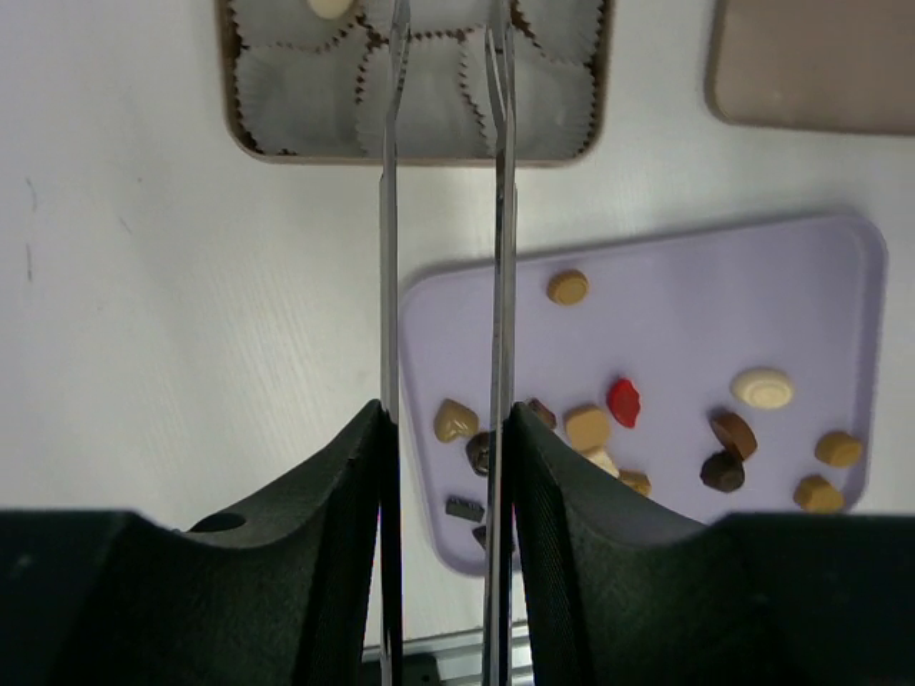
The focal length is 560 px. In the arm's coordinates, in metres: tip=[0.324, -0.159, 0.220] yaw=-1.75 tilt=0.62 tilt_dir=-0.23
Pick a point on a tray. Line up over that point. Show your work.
Tray: at (688, 310)
Spot straight below the gripper: (438, 290)
Error right in the image ≈ 0.158 m
Error up in the image ≈ -0.014 m
Image right, in the arm's axes = (cos(yaw), sin(yaw)) = (cos(-1.75), sin(-1.75)) = (-0.178, -0.984)
Image up, in the arm's axes = (-sin(yaw), cos(yaw)) = (0.984, -0.178)
Move = error right × image right + error up × image up = 0.158 × (-0.178, -0.984) + (-0.014) × (0.984, -0.178) = (-0.042, -0.153) m
New position = tip + move = (0.324, -0.159) + (-0.042, -0.153) = (0.282, -0.312) m
Distance to move = √((-0.042)² + (-0.153)²) = 0.159 m
Already lined up (within 0.02 m)? 0.159 ≥ 0.02, so no
